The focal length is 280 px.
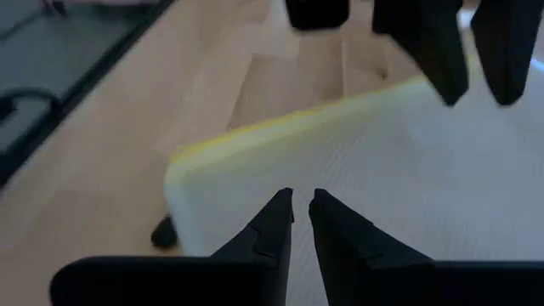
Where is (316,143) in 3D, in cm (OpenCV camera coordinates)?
(3.2, -0.8, 19.6)

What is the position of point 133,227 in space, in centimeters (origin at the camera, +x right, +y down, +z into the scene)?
(-7.6, 4.0, 15.1)

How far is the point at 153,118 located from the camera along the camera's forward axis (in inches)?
8.15

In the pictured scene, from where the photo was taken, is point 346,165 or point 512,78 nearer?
point 512,78

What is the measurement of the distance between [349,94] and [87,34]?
2381 millimetres

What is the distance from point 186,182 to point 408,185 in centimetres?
14.0

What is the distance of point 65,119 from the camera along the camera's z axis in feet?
0.665

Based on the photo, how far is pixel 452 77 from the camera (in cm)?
12.1

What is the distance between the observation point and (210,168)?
17.9cm

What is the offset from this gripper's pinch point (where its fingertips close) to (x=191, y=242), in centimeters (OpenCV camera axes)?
(-5.3, 2.8, 3.6)

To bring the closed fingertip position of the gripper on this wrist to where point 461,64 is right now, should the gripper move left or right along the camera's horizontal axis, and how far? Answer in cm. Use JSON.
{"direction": "right", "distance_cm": 7.3}

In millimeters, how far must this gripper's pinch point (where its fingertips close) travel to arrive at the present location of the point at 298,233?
50

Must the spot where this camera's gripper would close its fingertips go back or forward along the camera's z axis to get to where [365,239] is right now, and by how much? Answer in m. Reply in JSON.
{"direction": "back", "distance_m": 0.043}

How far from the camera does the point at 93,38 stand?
194.2cm

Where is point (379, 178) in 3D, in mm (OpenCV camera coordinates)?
(70, 16, 178)

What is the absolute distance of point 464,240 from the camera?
15.3cm

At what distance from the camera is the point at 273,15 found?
325mm

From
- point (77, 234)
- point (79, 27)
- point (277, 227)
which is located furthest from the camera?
point (79, 27)

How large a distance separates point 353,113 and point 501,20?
4.26 inches

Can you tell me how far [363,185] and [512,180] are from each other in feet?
0.335

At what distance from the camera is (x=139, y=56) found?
26.0cm

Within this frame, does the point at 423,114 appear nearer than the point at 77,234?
No

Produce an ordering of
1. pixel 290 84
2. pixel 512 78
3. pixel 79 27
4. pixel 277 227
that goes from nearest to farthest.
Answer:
pixel 277 227 → pixel 512 78 → pixel 290 84 → pixel 79 27

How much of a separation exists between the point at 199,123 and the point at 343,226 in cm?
15.6

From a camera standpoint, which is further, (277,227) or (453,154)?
(453,154)

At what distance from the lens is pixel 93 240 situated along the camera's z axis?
145 millimetres

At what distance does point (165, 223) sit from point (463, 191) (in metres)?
0.183
